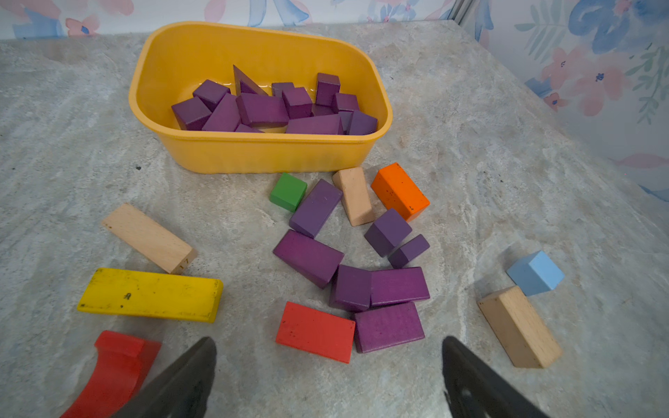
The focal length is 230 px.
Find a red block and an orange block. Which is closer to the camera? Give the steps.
Red block: pixel (314, 331), depth ≈ 18.7 cm
Orange block: pixel (400, 192), depth ≈ 25.1 cm
Depths: 18.7 < 25.1
Closer: red block
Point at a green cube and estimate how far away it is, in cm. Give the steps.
Position in the image: (288, 192)
Edges: (280, 206), (295, 177)
Apparent size = √((295 - 280)² + (206 - 177)²) = 33 px
Real size ≈ 3.3 cm
Distance = focal length · real size / apparent size = 230 · 3.3 / 33 = 23.0 cm
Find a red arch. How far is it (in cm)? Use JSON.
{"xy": [116, 365], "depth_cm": 15.2}
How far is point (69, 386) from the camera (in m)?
0.16
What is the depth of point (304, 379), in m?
0.18
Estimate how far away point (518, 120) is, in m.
0.42
